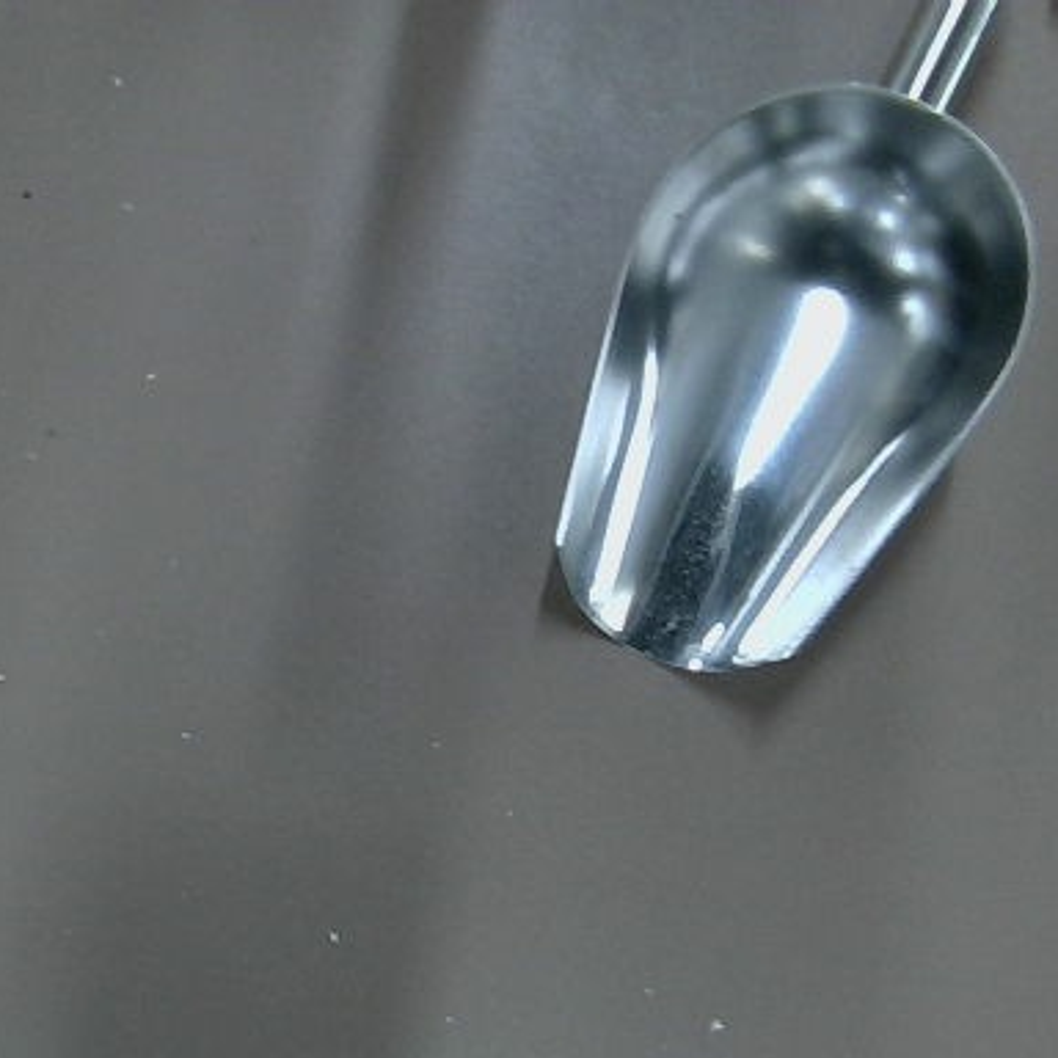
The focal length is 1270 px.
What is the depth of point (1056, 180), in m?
0.353
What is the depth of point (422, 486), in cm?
35.6
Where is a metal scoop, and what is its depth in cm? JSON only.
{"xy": [825, 290], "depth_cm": 32.7}
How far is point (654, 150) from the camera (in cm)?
36.3
